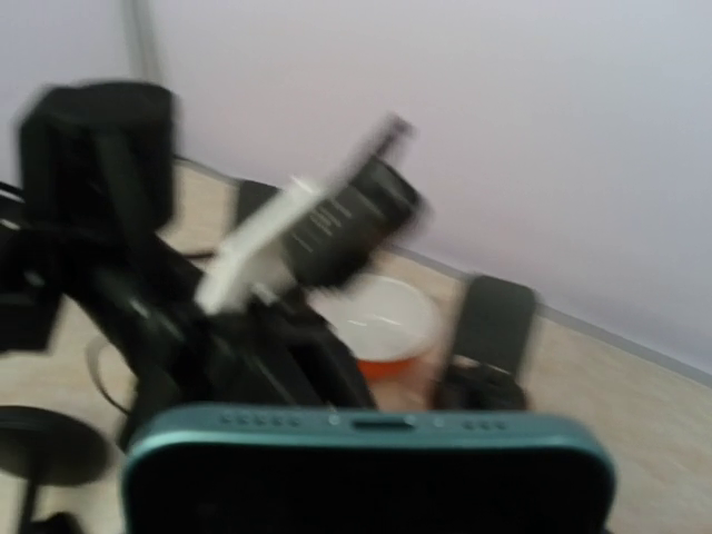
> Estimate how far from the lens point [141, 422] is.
8.0 inches.
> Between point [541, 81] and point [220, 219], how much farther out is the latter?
9.4 inches.
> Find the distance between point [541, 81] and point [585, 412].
12.6 inches.
